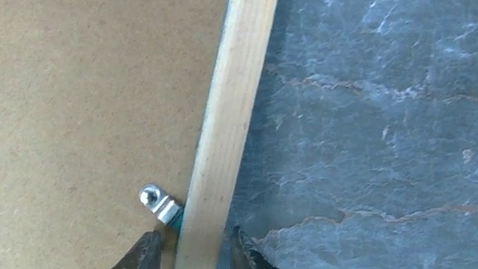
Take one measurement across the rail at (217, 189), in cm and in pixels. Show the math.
Real span ≈ 1.6 cm
Edge pixels: (189, 183), (233, 193)
Span in the image = √((233 - 189)² + (193 - 183)²) = 45 px
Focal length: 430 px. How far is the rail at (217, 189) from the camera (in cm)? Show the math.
Depth = focal length × real span / span in the image = 430 × 1.6 / 45 = 15.3 cm
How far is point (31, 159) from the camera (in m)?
0.151
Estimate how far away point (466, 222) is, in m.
0.165
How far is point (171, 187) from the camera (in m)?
0.156
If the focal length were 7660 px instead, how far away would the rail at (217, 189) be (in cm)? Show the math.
Depth = focal length × real span / span in the image = 7660 × 1.6 / 45 = 272.4 cm
